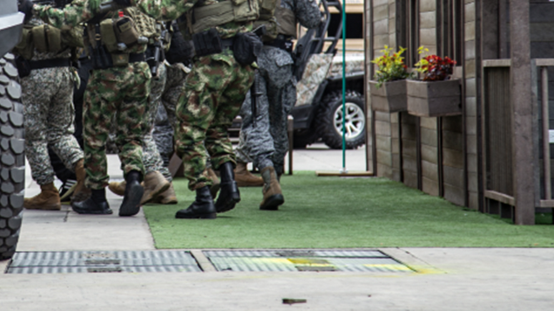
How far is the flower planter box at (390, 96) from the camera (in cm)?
1779.2
